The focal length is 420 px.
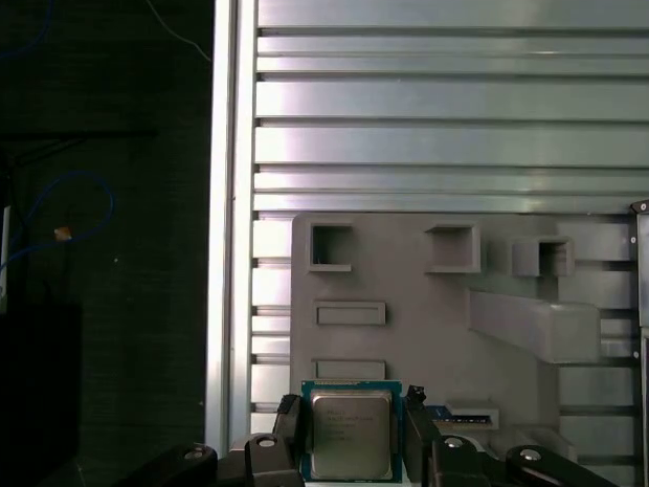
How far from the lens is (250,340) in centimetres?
34.8

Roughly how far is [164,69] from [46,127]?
1.323 feet

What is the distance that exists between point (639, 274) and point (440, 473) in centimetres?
33.2

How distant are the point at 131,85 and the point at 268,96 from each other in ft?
3.62

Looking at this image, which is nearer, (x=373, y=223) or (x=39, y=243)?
(x=373, y=223)

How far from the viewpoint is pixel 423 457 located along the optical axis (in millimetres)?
115

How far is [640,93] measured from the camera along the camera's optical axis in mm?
350

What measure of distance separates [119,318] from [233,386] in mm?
1018

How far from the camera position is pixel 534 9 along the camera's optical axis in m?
0.35

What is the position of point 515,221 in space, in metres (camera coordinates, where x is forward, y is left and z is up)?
(0.340, -0.157, 0.018)

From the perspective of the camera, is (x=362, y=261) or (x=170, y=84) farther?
(x=170, y=84)

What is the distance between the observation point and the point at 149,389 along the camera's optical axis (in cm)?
119.8

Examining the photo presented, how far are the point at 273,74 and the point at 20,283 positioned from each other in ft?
4.08

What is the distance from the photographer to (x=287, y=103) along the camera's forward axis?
357 mm

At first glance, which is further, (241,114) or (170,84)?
(170,84)

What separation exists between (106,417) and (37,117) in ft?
3.04

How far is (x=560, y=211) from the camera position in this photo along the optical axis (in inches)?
13.63

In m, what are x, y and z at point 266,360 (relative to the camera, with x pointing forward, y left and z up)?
(0.347, 0.049, -0.098)

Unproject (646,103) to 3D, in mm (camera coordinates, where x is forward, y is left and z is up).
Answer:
(349, -274, 119)

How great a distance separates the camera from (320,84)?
0.36 meters

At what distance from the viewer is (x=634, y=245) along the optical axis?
0.34 m
